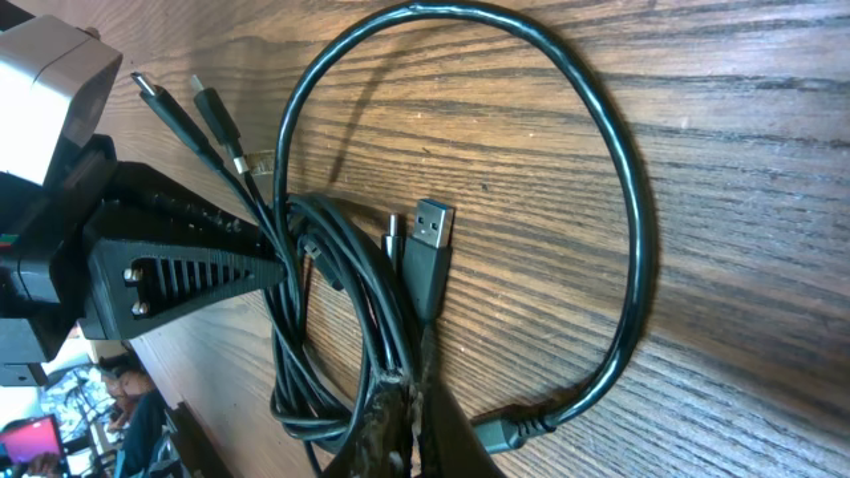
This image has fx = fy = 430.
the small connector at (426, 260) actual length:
3.9 cm
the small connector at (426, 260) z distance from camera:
13.8 cm
